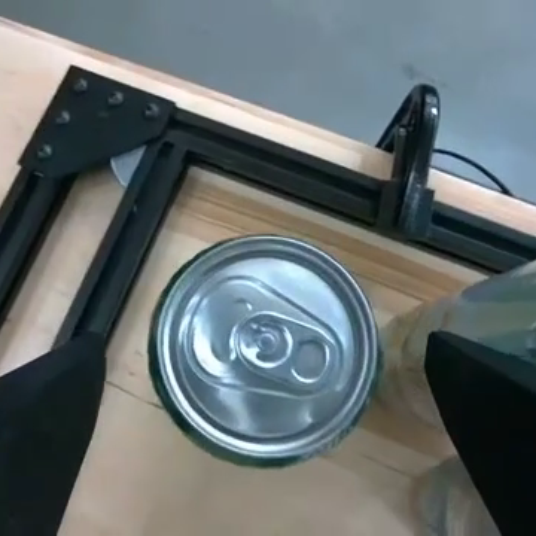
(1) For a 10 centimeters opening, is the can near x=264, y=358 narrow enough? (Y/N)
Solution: Y
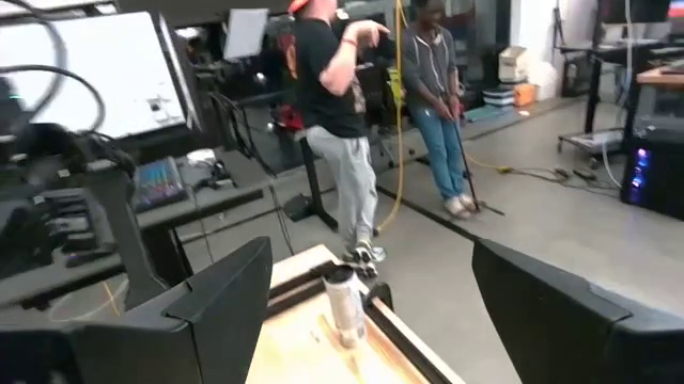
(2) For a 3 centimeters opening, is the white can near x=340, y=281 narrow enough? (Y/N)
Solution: N
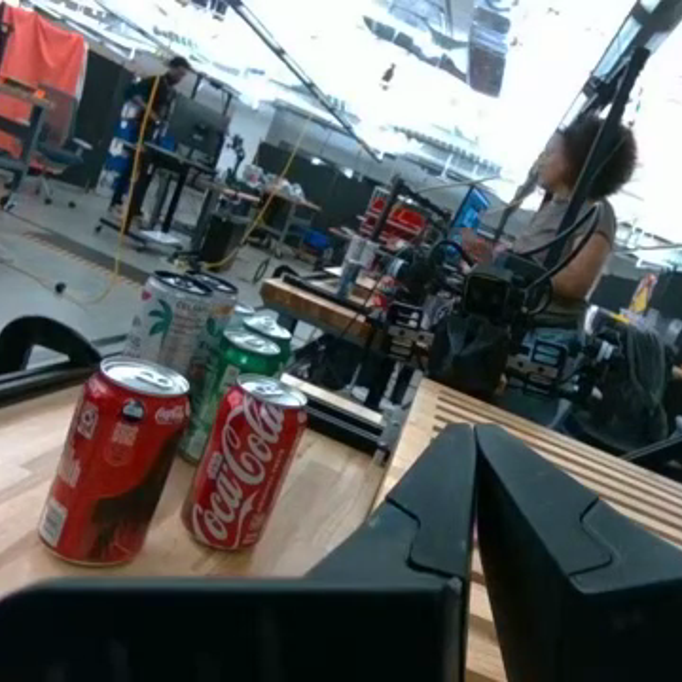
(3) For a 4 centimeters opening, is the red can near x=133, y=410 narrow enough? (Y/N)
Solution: N
